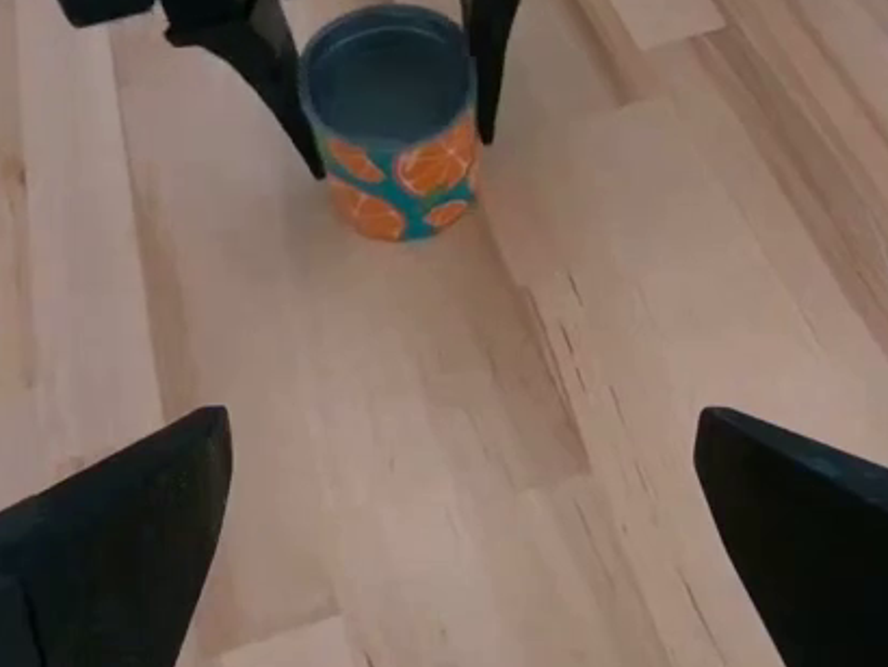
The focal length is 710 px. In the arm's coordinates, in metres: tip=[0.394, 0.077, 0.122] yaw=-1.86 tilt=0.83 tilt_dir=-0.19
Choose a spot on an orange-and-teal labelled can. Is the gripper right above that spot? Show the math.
Orange-and-teal labelled can: pixel (397, 128)
Going straight down, the gripper lands at: (490, 556)
Error right in the image ≈ -0.025 m
Error up in the image ≈ 0.131 m
Image right, in the arm's axes = (cos(yaw), sin(yaw)) = (cos(-1.86), sin(-1.86)) = (-0.285, -0.958)
Image up, in the arm's axes = (-sin(yaw), cos(yaw)) = (0.958, -0.285)
Move = error right × image right + error up × image up = -0.025 × (-0.285, -0.958) + 0.131 × (0.958, -0.285) = (0.133, -0.013) m
New position = tip + move = (0.394, 0.077) + (0.133, -0.013) = (0.527, 0.064) m
Length of the move = √(0.133² + (-0.013)²) = 0.134 m
Lined up (within 0.02 m)? 0.134 ≥ 0.02, so no
